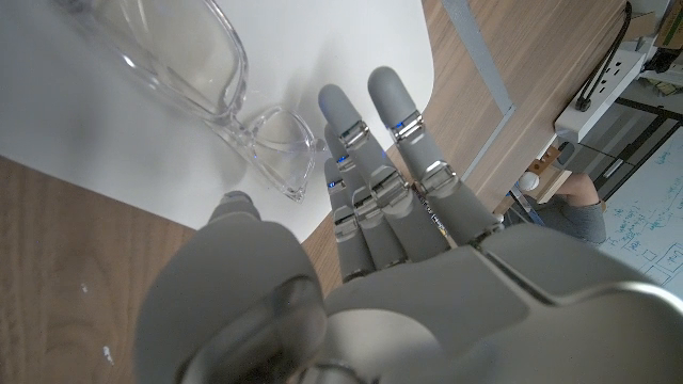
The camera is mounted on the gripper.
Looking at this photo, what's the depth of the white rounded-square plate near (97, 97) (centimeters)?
Approximately 10 centimeters
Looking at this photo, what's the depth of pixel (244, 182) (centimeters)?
Approximately 16 centimeters
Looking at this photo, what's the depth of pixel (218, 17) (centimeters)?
Approximately 11 centimeters
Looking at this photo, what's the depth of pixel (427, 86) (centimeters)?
Approximately 19 centimeters
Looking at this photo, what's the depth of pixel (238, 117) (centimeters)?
Approximately 14 centimeters
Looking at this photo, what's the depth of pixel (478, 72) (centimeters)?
Approximately 26 centimeters
